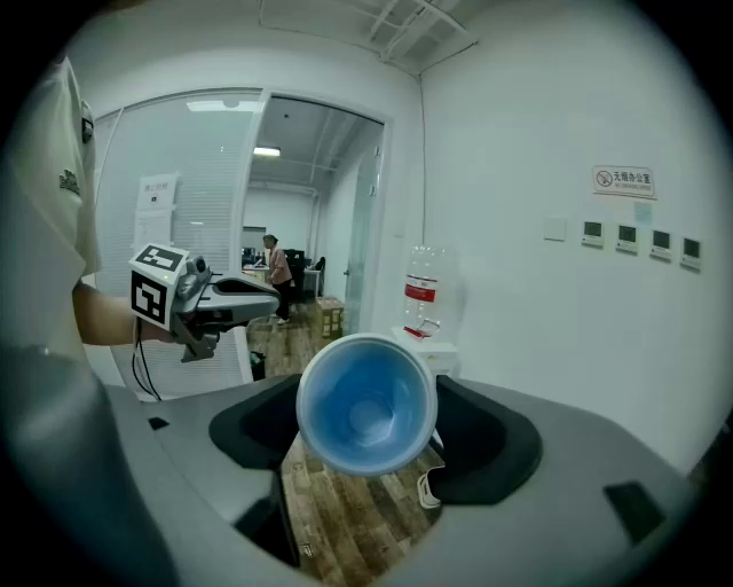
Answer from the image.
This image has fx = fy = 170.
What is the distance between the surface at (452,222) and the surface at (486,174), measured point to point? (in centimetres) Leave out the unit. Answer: 32
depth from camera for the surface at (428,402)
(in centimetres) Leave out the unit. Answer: 7
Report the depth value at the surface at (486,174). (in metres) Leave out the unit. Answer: 0.69
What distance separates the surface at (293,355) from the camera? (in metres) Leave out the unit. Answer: 1.83
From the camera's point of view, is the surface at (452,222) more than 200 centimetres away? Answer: No
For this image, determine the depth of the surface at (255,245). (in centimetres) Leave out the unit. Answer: 350
